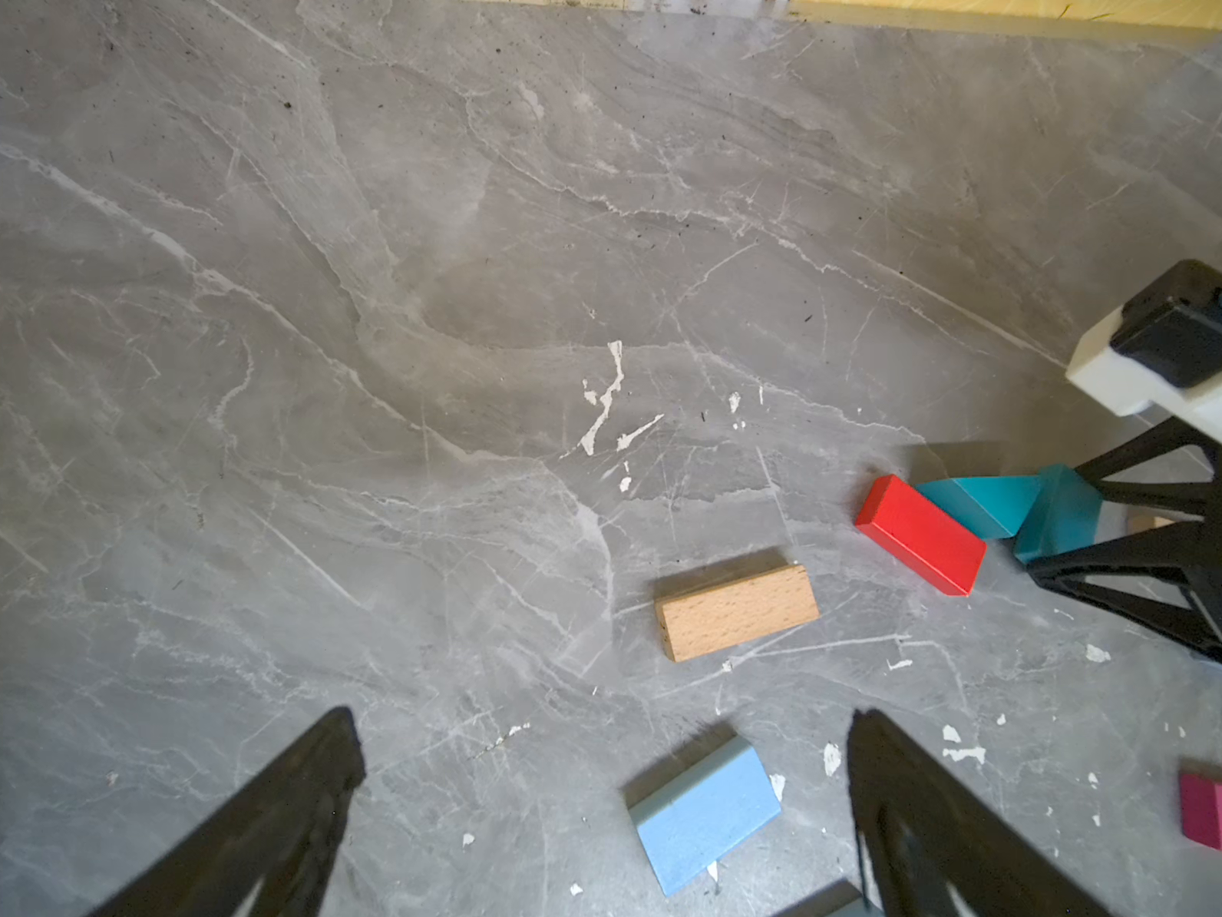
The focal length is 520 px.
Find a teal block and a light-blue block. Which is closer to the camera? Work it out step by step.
Teal block: at (1061, 523), depth ~ 25.4 cm
Light-blue block: at (697, 817), depth ~ 21.6 cm
Depths: 21.6 < 25.4
Closer: light-blue block
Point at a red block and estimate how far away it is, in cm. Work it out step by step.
Pixel: (902, 520)
Edges: (903, 562), (942, 511)
Span in pixels = sqrt((942 - 903)**2 + (562 - 511)**2) = 64 px
Physical span ~ 3.3 cm
Distance from the camera = focal length * physical span / span in pixels = 520 * 3.3 / 64 = 26.8 cm
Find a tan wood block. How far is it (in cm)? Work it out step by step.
Pixel: (723, 616)
Edges: (662, 632), (812, 593)
Span in pixels = sqrt((812 - 662)**2 + (632 - 593)**2) = 155 px
Physical span ~ 7.6 cm
Distance from the camera = focal length * physical span / span in pixels = 520 * 7.6 / 155 = 25.5 cm
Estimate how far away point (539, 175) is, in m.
0.290
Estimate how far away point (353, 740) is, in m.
0.095
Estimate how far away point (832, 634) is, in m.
0.258
